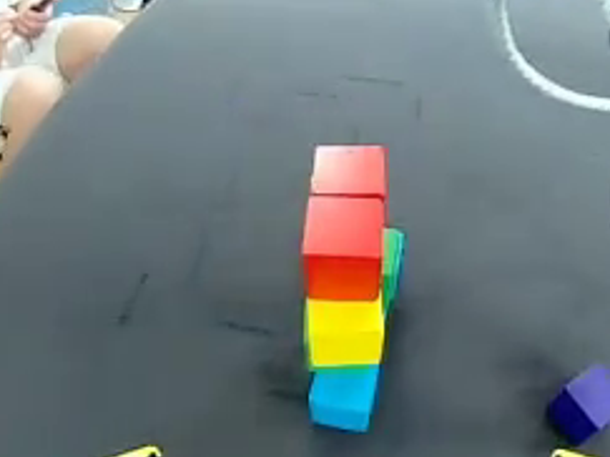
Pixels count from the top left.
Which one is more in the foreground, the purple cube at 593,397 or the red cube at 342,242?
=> the red cube
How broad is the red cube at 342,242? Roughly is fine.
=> approximately 3 cm
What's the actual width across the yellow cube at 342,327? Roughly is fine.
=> approximately 3 cm
